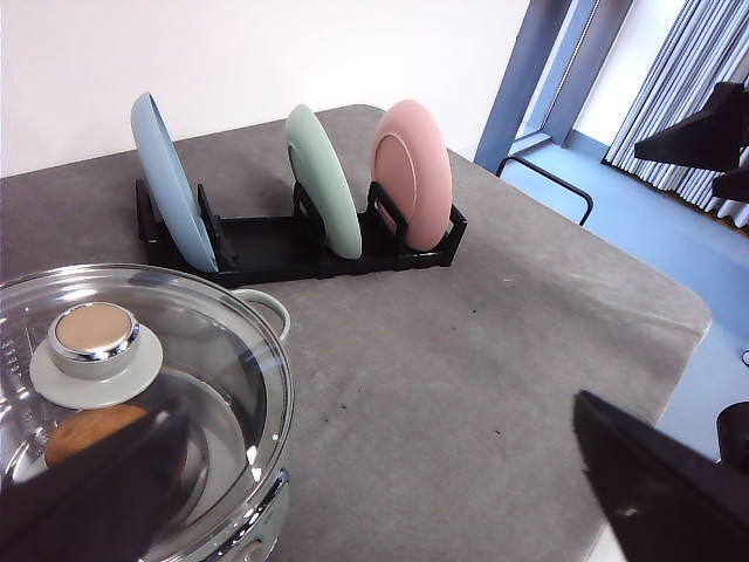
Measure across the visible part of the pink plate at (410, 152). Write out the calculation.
Physical span ≈ 18.6 cm
Edges: (390, 109), (436, 245)
Span in the image = √((436 − 390)² + (245 − 109)²) = 144 px
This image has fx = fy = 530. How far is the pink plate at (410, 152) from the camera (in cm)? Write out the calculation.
Distance from the camera = focal length × physical span / span in the image = 530 × 18.6 / 144 = 68.5 cm
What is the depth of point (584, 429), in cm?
11.2
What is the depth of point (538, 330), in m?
0.717
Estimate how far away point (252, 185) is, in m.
0.817
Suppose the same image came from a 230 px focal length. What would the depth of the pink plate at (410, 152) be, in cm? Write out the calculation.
Distance from the camera = focal length × physical span / span in the image = 230 × 18.6 / 144 = 29.7 cm
